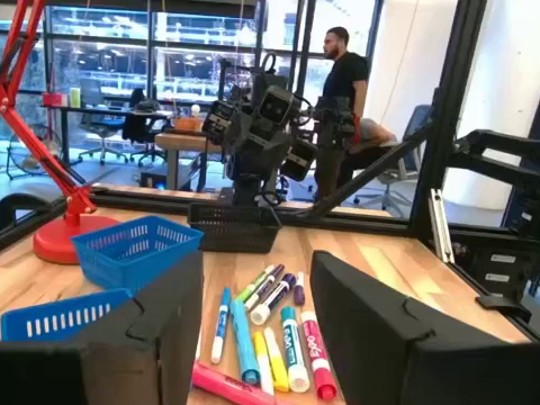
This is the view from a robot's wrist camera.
| claw alignment to the pink marker @ (213, 381) | 2 cm left, 20 cm down |
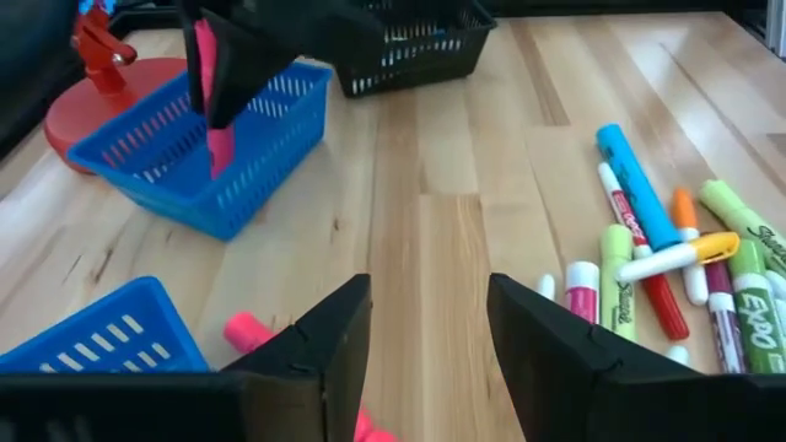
| claw alignment to the pink highlighter @ (247, 333) | 9 cm left, 7 cm down |
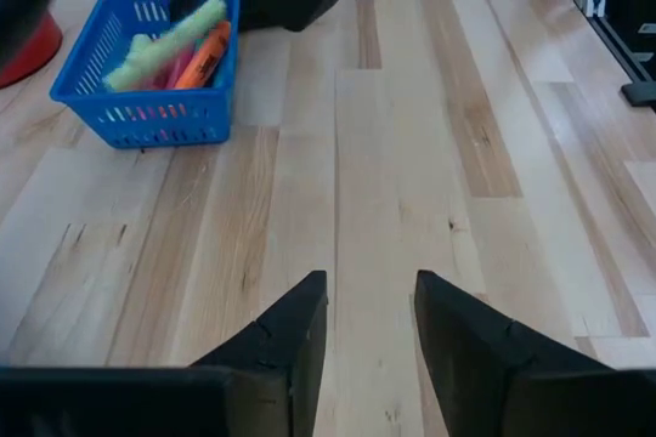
| claw alignment to the blue slotted basket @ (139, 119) | 15 cm left, 3 cm up |
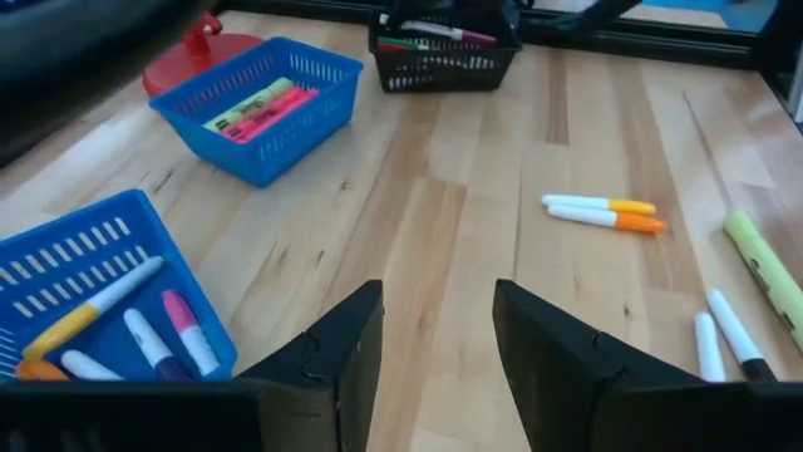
| claw alignment to the purple marker @ (163, 362) | 15 cm left, 9 cm down |
